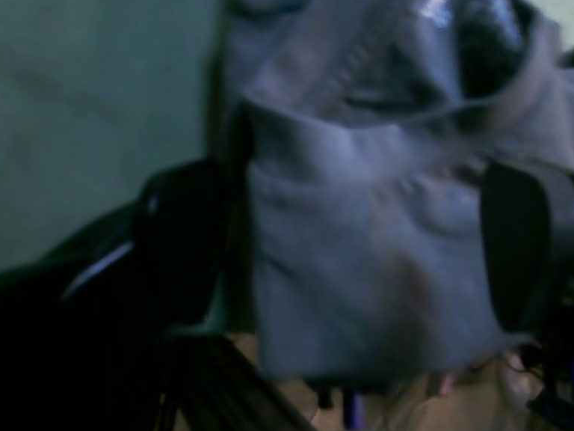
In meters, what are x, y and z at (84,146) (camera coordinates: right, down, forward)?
(-0.060, -0.021, 0.135)

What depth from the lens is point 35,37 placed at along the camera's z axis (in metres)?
0.12

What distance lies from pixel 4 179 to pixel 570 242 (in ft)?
0.47

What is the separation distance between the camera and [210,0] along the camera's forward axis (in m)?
0.14

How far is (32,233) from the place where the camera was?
13.3 cm

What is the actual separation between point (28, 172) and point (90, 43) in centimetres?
4.2

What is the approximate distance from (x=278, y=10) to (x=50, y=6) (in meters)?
0.06

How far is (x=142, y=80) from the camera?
0.455 ft

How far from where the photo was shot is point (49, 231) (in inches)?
5.33

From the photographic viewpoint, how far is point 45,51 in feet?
0.42

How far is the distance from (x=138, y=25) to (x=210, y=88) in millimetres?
28

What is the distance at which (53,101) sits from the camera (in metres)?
0.13

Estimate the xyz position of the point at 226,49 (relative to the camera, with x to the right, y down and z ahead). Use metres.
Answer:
(-0.019, -0.053, 0.135)

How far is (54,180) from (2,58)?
35mm

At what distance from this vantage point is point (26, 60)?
4.93 inches

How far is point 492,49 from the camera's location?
0.14m

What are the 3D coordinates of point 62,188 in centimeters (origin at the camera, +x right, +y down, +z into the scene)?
(-6.6, -0.8, 13.5)

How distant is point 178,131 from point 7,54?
47 millimetres
